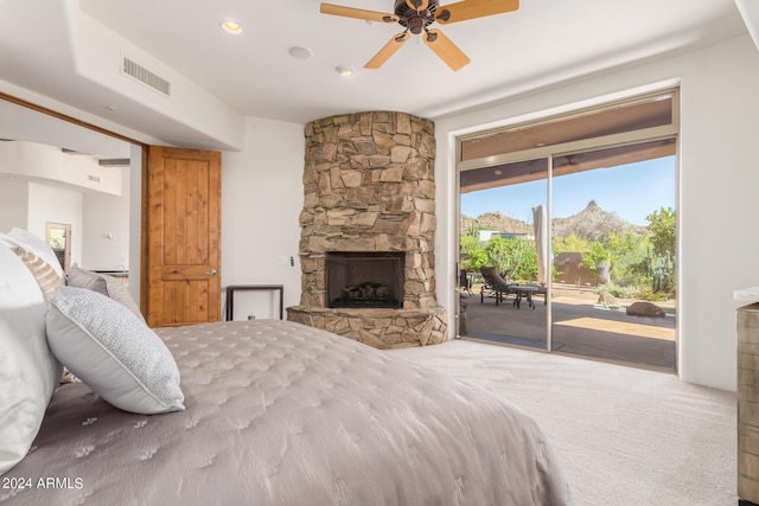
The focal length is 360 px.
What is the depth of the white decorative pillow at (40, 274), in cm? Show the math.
Edge pixels: (18, 246), (51, 297)
Actual span ≈ 18.2 cm
Span in pixels = √((51 − 18)² + (297 − 246)²) = 61 px
Depth = focal length × actual span / span in pixels = 360 × 18.2 / 61 = 107.4 cm
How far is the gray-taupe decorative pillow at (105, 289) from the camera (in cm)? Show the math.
Edge pixels: (66, 281), (144, 318)
Actual span ≈ 37.0 cm
Span in pixels = √((144 − 66)² + (318 − 281)²) = 86 px
Depth = focal length × actual span / span in pixels = 360 × 37.0 / 86 = 154.9 cm
